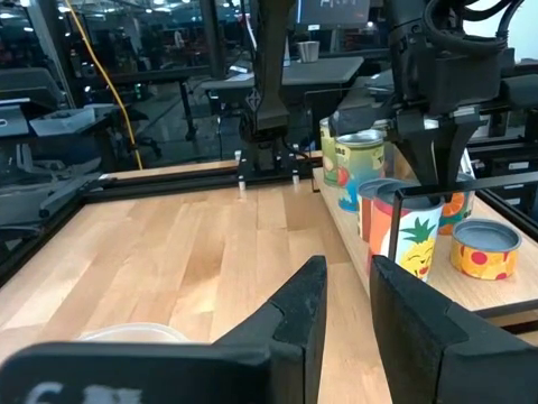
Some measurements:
### Is the tall pineapple can located at x=404, y=229 on the left or right of the gripper as seen in the photo?
right

### Report the depth value at the tall pineapple can located at x=404, y=229. (Unit: mm) Roughly is fine.
313 millimetres

